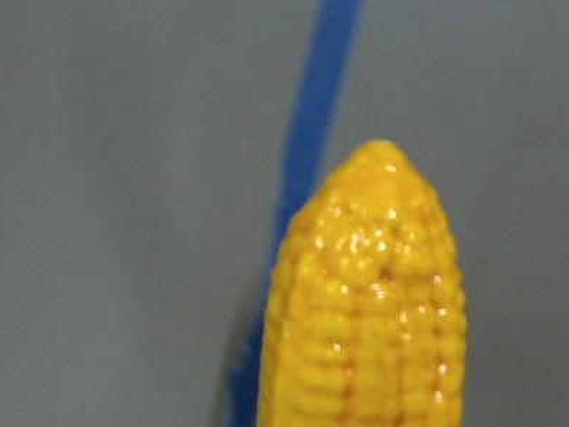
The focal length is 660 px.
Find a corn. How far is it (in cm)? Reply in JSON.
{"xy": [365, 319], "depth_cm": 11.7}
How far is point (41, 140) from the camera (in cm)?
17.2
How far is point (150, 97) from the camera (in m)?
0.17
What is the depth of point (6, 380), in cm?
18.1
